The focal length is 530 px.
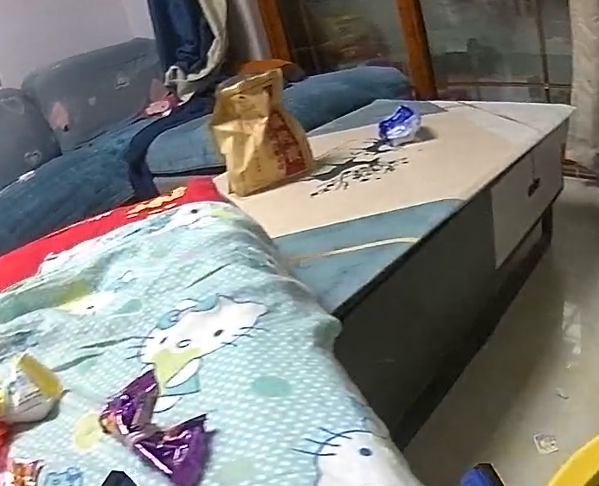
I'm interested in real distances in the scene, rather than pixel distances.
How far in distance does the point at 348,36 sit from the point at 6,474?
107.26 inches

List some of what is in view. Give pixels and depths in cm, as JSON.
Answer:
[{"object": "low table", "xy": [430, 163], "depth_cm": 109.4}, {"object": "brown paper bag", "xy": [257, 132], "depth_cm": 110.6}, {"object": "blue wrapper", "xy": [397, 124], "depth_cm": 127.4}]

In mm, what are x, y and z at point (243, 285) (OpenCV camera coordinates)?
(-44, 33, 416)

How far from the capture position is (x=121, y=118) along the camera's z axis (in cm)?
294.6

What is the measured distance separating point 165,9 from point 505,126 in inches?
83.30

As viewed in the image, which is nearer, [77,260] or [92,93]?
[77,260]

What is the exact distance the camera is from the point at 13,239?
6.251 feet

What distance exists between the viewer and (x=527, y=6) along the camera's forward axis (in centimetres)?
202.3

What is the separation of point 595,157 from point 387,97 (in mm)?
867

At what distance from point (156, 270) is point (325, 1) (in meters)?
2.53

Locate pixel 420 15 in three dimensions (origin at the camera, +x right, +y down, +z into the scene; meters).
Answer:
(0.555, -1.095, 2.316)

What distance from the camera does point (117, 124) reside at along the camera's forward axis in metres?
2.91

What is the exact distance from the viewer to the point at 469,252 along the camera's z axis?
0.97 m

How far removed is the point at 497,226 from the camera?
42.66 inches

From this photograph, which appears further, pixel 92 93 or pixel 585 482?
pixel 92 93

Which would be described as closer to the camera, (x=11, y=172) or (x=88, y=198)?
(x=88, y=198)

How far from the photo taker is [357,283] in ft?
2.33

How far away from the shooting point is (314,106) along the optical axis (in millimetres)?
1941
